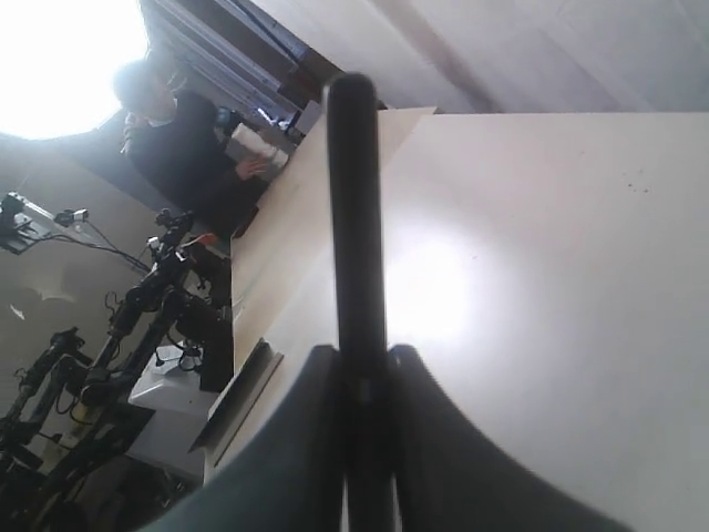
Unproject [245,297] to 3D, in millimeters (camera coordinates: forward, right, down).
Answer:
(1572, -310, 159)

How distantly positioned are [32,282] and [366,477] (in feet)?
11.21

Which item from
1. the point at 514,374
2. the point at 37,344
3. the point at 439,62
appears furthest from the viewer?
the point at 37,344

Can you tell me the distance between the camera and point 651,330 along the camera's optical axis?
1.213 feet

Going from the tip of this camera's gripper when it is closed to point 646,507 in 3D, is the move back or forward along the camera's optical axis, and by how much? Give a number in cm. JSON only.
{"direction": "forward", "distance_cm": 18.4}

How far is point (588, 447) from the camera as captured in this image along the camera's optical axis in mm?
357

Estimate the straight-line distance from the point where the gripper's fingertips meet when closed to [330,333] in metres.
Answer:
0.74

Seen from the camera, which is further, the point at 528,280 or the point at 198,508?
the point at 528,280

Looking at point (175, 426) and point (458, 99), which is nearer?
point (458, 99)

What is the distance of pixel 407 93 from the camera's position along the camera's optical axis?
1.84 m

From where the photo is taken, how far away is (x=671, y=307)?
36.7cm

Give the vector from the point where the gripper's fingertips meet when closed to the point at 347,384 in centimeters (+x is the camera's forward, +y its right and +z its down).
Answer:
(-1.7, -0.3, -0.7)

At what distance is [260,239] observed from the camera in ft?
6.43

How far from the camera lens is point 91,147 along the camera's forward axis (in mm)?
3352

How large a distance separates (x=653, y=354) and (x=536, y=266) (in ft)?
0.55

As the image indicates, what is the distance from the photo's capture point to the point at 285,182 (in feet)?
7.68

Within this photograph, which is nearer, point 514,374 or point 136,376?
point 514,374

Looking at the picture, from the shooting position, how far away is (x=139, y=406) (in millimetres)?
1676

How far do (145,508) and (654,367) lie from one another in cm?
383.8

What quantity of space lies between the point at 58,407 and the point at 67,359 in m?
0.20

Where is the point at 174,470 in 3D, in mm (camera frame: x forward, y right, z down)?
(1608, -521, 666)

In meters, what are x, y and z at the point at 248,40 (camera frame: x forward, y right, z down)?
(3.551, -0.675, -1.307)

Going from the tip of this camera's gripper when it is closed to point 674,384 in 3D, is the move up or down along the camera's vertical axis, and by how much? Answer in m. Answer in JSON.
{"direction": "down", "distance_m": 0.052}

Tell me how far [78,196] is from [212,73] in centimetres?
115.9

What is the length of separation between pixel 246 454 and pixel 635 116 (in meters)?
0.56

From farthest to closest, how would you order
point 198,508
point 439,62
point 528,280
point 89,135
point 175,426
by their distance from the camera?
point 89,135 > point 175,426 > point 439,62 > point 528,280 > point 198,508

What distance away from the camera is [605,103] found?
33.44 inches
